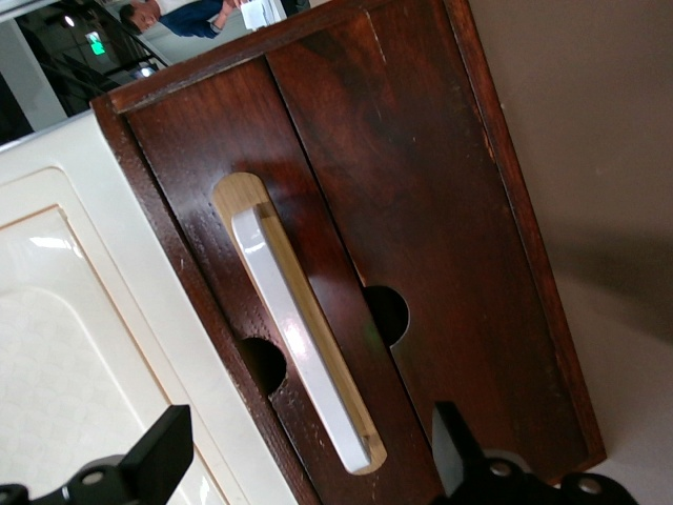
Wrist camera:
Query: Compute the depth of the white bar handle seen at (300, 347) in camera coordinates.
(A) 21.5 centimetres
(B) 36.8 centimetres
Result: (A)
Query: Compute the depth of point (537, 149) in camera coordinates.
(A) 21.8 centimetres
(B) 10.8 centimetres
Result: (A)
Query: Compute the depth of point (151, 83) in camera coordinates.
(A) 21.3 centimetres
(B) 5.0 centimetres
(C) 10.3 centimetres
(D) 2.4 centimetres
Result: (A)
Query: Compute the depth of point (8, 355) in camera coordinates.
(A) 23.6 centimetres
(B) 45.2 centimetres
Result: (A)
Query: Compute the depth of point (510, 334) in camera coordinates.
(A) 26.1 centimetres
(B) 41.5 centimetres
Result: (A)
